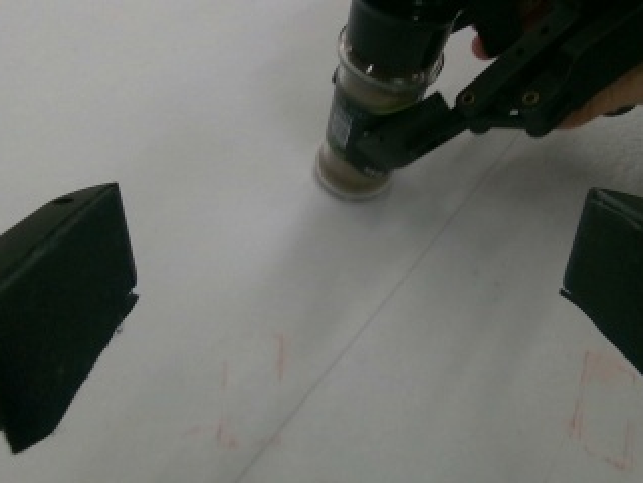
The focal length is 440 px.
- the spot at pixel (131, 232) vs the spot at pixel (238, 151) closest: the spot at pixel (131, 232)
- true distance the spot at pixel (195, 270) to the spot at pixel (236, 117): 96 mm
- nearer the camera, the spot at pixel (195, 270) or the spot at pixel (581, 139): the spot at pixel (195, 270)
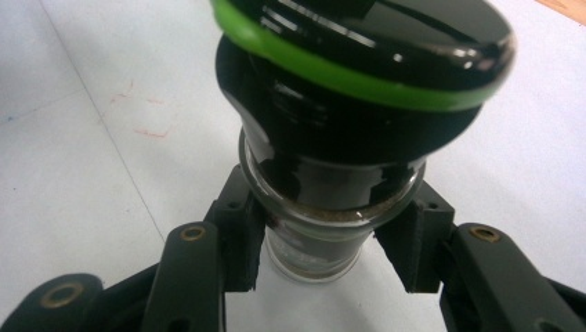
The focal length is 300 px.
- the spot at pixel (36, 205) vs the spot at pixel (561, 94) closest: the spot at pixel (36, 205)
- true distance the spot at pixel (192, 15) to the spot at pixel (36, 205): 155 mm
- nearer the camera, the spot at pixel (534, 255) or the spot at pixel (227, 115): the spot at pixel (534, 255)
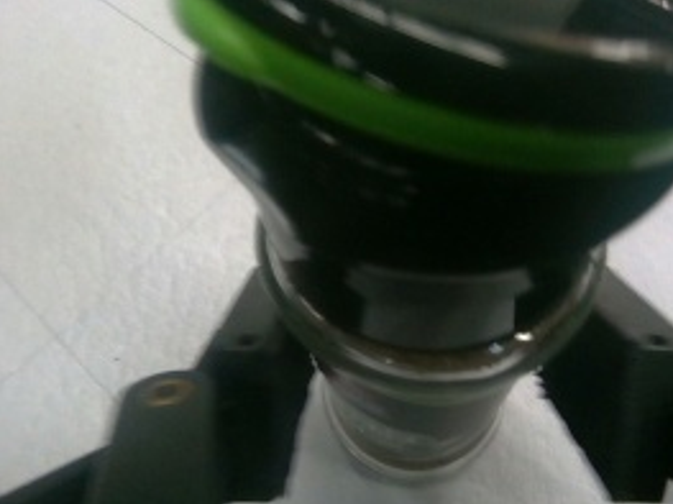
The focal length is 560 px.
- the spot at pixel (653, 390) vs the spot at pixel (95, 331) closest: the spot at pixel (653, 390)
- true distance the spot at pixel (530, 410) to the spot at pixel (653, 390): 69 mm
- nearer the camera, the spot at pixel (142, 323) or the spot at pixel (331, 495): the spot at pixel (331, 495)
